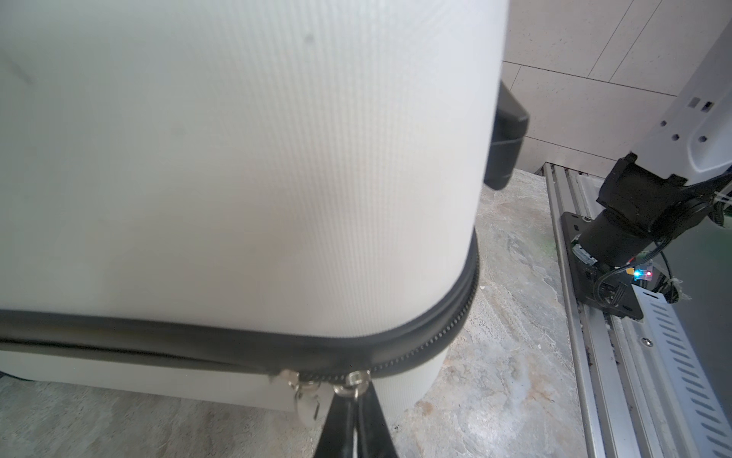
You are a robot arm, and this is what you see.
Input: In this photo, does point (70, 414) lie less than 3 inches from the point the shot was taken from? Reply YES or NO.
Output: NO
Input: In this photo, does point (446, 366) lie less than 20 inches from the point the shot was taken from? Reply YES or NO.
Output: YES
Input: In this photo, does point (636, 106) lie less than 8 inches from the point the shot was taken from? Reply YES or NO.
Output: NO
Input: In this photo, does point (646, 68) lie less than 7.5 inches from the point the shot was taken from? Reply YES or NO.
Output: NO
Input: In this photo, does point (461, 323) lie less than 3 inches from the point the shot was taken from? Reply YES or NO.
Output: NO
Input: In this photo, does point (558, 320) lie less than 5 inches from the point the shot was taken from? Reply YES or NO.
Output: NO
